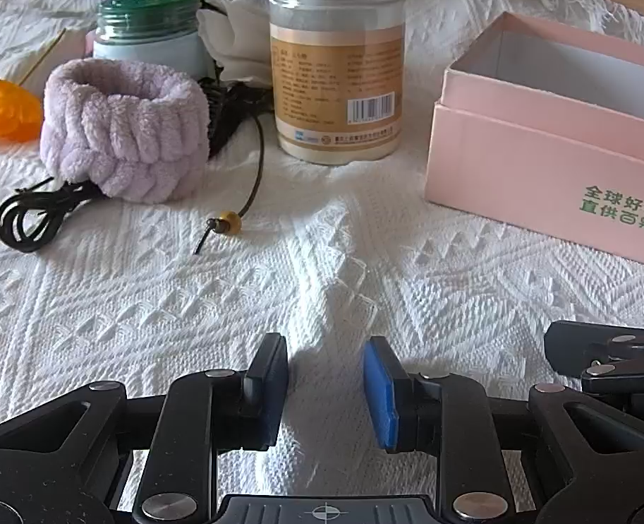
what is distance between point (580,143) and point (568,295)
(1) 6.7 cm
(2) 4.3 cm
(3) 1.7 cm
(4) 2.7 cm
1
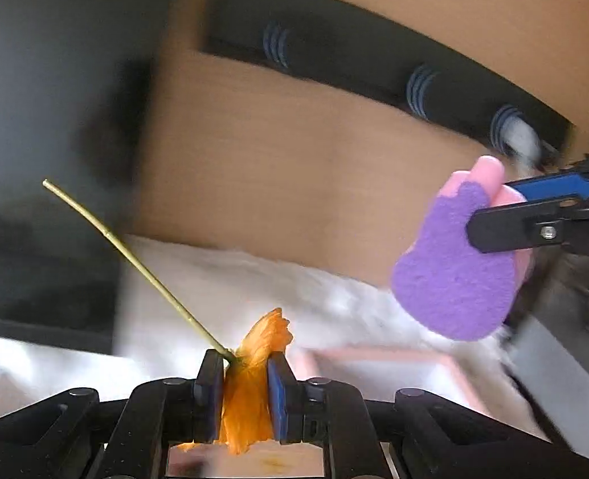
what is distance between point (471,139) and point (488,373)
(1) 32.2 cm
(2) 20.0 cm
1
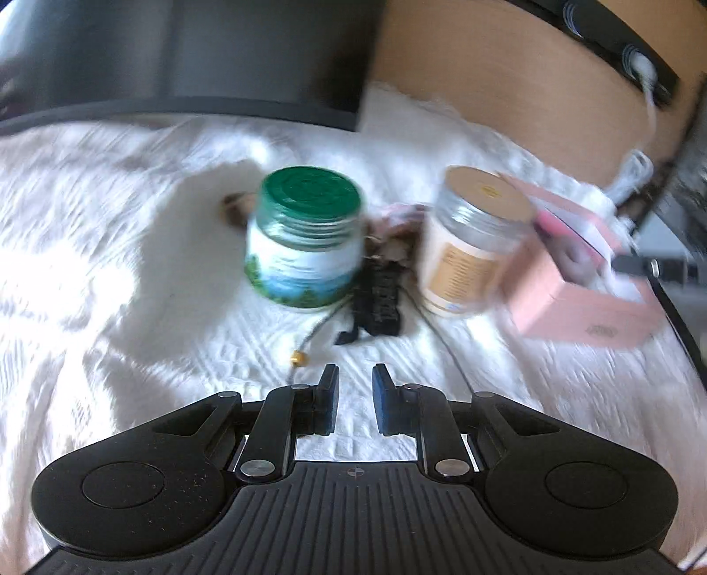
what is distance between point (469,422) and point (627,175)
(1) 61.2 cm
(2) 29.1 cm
1
